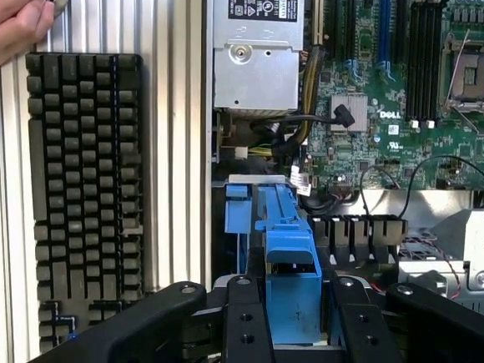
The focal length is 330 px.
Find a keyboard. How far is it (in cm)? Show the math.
Pixel: (83, 103)
Edge pixels: (33, 202), (142, 201)
Apparent span = √((142 - 33)² + (202 - 201)²) = 109 px
Actual span ≈ 12.1 cm
Depth = focal length × actual span / apparent span = 330 × 12.1 / 109 = 36.6 cm
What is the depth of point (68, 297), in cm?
38.3
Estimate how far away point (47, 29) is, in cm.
36.8
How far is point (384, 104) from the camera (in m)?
0.404
